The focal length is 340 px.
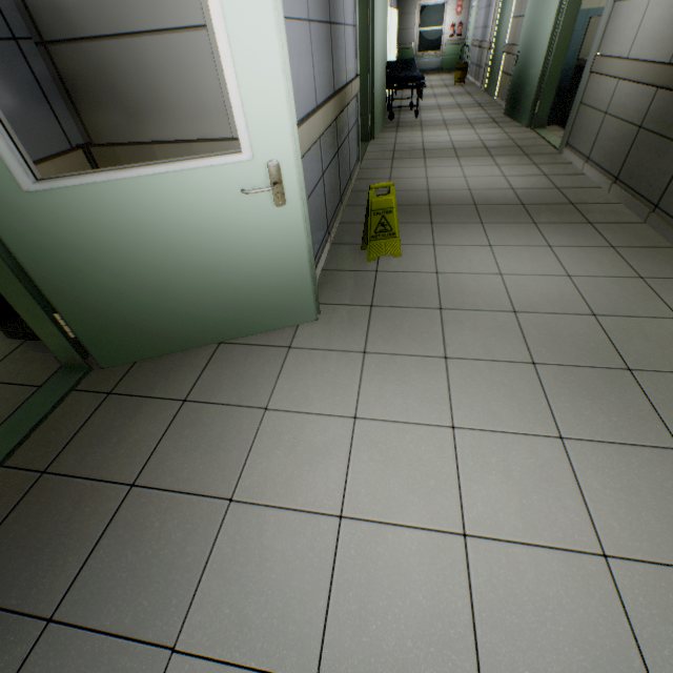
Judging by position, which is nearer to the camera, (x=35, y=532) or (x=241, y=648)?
(x=241, y=648)

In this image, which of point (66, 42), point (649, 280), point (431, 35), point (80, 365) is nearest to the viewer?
point (66, 42)

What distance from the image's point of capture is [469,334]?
2.21 meters

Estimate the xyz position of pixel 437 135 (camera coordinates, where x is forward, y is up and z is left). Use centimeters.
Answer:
(648, 388, -195)

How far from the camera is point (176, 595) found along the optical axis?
1.26 m

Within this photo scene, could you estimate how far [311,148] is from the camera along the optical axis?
2.52 metres

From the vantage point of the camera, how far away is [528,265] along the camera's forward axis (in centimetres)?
279

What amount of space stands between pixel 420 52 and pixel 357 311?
59.8 feet

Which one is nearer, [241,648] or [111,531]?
[241,648]

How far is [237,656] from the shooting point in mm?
1121

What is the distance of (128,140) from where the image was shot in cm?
201

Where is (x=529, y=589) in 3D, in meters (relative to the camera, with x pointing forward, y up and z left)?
(1.20, -0.90, -0.69)

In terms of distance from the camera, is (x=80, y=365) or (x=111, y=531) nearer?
(x=111, y=531)

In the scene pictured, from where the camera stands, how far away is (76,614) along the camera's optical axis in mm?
1236

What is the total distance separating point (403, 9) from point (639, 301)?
18091mm

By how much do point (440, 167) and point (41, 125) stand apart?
4.61 metres

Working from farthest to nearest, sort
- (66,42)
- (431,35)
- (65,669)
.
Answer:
1. (431,35)
2. (66,42)
3. (65,669)

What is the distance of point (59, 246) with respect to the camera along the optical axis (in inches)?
65.4

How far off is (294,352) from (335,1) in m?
3.24

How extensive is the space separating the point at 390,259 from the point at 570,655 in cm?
262

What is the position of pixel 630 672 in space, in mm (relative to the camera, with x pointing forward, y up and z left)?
(1033, -1032, -902)

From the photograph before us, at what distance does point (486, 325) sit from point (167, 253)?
79.3 inches

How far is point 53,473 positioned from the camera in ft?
5.48
